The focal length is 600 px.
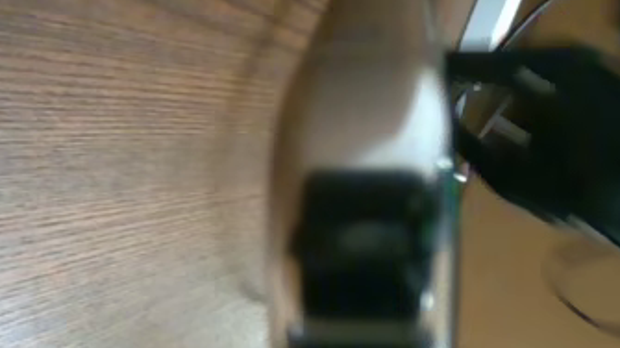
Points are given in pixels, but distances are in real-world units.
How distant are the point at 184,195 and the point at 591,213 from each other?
154 mm

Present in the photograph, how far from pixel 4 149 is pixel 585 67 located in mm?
194

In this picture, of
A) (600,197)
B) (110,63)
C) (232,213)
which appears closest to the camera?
(110,63)

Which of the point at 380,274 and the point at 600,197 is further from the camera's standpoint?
the point at 600,197

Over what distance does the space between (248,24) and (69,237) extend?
0.097m

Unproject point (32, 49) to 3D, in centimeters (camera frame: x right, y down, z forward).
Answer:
(-6.5, -2.9, 15.6)

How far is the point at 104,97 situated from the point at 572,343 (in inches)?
32.74

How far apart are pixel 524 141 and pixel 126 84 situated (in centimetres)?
14.4

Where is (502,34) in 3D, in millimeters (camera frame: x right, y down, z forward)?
(167, -121, 515)

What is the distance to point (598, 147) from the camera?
21.2 cm

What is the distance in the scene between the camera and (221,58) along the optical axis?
0.223 m

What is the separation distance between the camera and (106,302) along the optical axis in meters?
0.220

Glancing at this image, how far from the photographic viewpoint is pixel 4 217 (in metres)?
0.168

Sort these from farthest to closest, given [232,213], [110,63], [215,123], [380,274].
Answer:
[232,213] → [215,123] → [110,63] → [380,274]

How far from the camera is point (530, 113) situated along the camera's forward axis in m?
0.232

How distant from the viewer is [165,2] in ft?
0.619

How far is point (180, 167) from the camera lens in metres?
0.227

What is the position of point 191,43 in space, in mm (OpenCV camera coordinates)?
(-37, -42, 206)

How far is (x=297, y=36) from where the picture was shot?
262mm

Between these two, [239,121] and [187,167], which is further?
[239,121]

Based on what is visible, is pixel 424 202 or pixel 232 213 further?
pixel 232 213

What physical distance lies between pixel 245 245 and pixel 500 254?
0.660m

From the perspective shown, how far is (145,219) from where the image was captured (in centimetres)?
22.0
